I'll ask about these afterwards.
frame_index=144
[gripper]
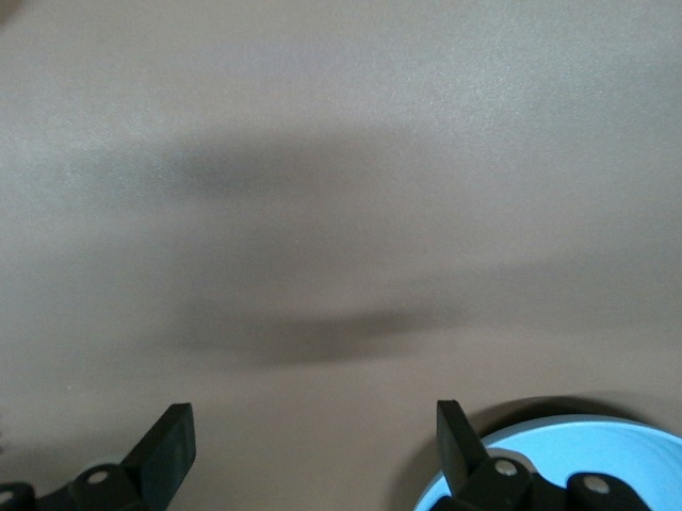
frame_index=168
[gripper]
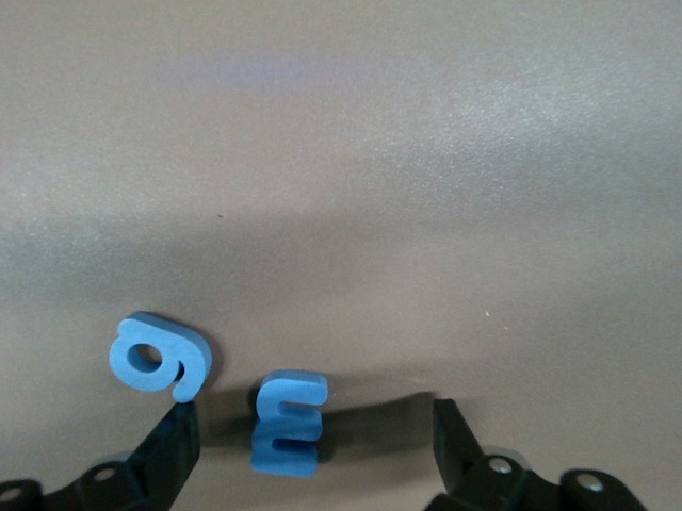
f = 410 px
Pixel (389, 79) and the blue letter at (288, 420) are 12cm apart.
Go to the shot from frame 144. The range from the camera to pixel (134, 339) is 24cm.
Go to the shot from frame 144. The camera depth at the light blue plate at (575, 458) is 24cm.
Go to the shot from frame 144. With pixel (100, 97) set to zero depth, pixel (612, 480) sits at -11cm.
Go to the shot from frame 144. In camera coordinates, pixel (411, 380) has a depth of 24cm.
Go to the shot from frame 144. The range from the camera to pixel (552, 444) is 24cm.
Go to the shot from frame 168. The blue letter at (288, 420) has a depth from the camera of 14cm.
